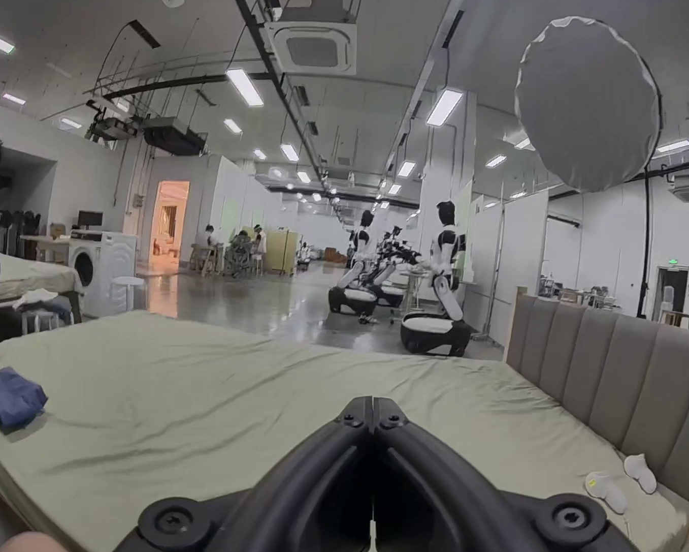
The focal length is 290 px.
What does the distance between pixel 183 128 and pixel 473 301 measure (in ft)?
24.728

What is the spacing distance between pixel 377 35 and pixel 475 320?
5690 mm

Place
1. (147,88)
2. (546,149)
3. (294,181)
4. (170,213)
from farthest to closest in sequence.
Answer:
(294,181)
(170,213)
(147,88)
(546,149)

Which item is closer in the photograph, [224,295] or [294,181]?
[224,295]

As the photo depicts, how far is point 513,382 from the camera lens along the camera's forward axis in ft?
3.154

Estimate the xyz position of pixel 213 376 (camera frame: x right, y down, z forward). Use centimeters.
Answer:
(-41.0, 30.8, 80.6)

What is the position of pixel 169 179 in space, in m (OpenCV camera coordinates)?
(-5.032, -2.725, 7.067)

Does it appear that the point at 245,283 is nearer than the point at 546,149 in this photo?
No

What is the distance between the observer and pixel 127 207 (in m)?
6.397

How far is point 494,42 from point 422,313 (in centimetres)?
537.2

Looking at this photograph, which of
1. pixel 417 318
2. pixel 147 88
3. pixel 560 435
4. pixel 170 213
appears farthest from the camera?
pixel 170 213

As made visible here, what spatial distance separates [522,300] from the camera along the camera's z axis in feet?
3.799

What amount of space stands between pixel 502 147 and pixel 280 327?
26.353 ft

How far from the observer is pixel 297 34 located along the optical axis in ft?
8.322

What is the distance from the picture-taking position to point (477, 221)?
4.260 m

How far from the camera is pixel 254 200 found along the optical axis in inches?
323.78

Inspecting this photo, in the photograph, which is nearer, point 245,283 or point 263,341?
point 263,341

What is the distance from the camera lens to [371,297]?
4.319m

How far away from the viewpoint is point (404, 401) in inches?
31.74

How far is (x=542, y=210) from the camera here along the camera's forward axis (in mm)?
2398

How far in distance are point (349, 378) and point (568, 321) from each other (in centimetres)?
80.3

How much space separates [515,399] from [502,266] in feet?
9.392

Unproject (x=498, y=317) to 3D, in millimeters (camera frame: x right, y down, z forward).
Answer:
(1917, 520, 3248)
